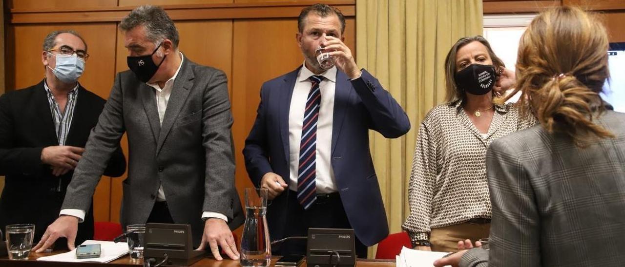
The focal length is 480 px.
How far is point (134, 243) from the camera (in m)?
1.580
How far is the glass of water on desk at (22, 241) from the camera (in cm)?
159.2
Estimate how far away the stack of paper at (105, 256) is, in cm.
164.3
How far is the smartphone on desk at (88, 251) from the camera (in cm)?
159.2
